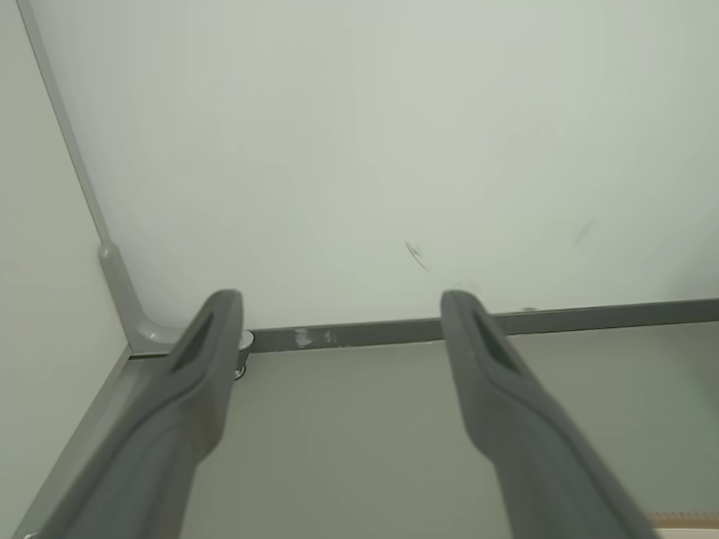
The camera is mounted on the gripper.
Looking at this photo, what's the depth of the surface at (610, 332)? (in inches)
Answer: 34.2 inches from the camera.
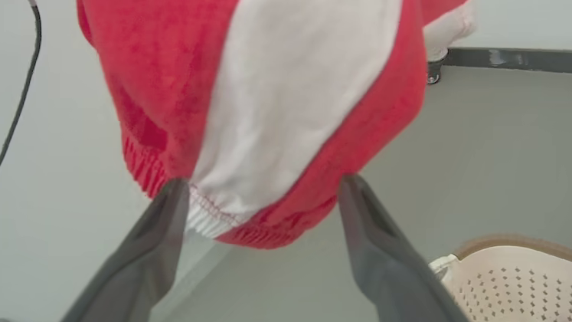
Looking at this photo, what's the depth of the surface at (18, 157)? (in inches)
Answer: 18.4 inches from the camera.
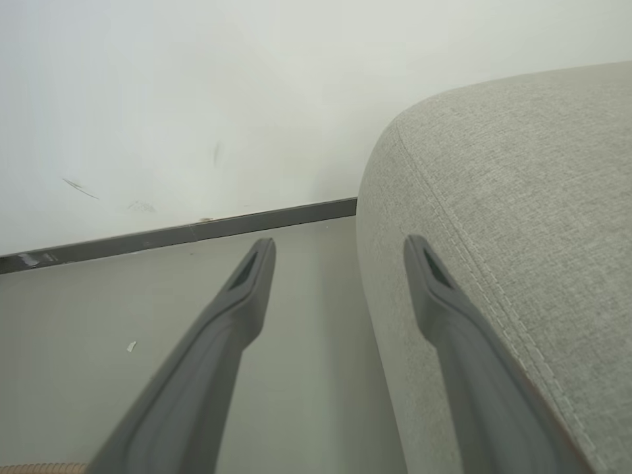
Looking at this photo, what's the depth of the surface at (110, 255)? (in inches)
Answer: 27.5 inches from the camera.
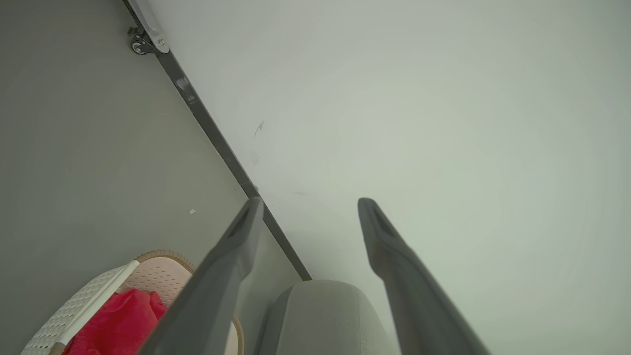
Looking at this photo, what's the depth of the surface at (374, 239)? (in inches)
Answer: 3.3 inches from the camera.
